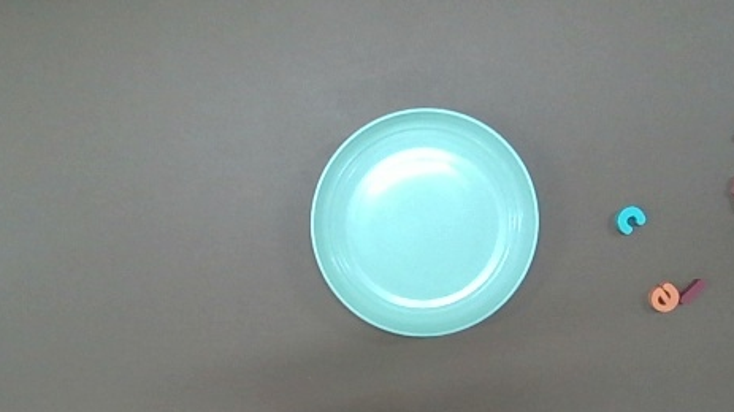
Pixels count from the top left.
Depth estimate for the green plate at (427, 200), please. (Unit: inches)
21.4 inches
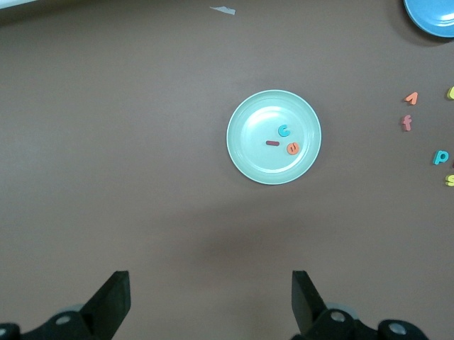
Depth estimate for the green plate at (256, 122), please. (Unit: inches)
23.0 inches
